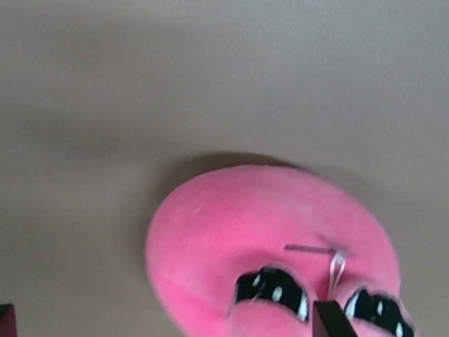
Estimate the camera's range to the plush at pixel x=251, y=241.
30.7 centimeters
Looking at the image, is the plush situated on the gripper's left or right?
right
